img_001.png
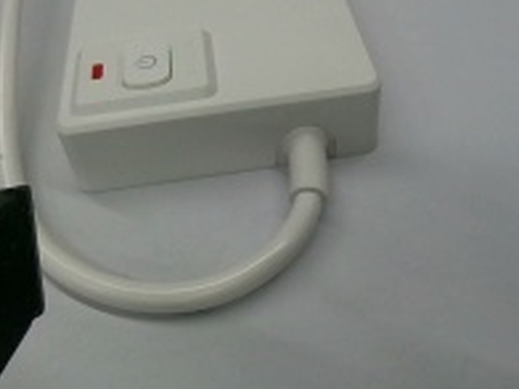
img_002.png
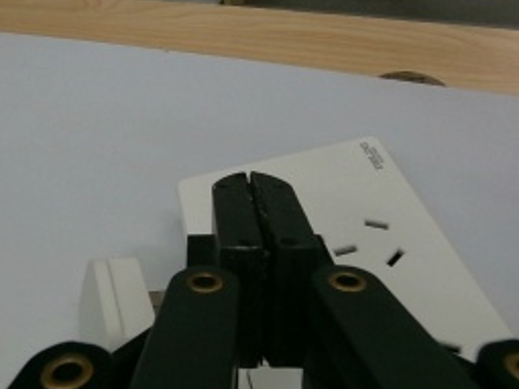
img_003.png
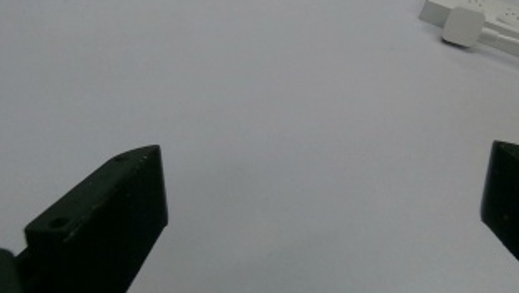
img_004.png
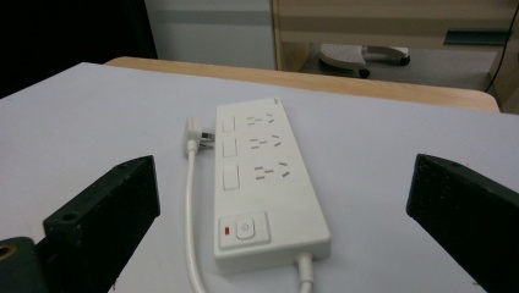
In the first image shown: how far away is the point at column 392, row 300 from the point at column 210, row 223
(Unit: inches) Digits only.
2.0
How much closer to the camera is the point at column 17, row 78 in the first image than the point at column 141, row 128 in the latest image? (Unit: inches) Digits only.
7.6
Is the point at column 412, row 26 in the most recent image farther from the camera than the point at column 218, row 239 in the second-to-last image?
yes
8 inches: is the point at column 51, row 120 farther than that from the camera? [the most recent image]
yes
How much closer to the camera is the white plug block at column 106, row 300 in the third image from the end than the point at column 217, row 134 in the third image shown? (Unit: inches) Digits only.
4.4
